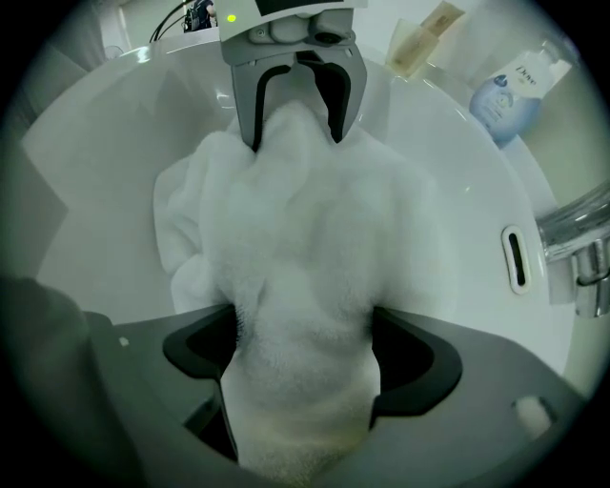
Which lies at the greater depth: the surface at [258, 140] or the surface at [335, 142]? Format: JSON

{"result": "surface at [335, 142]"}

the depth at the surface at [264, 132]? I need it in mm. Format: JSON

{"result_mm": 125}

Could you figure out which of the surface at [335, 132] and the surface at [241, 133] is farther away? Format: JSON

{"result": "surface at [335, 132]"}

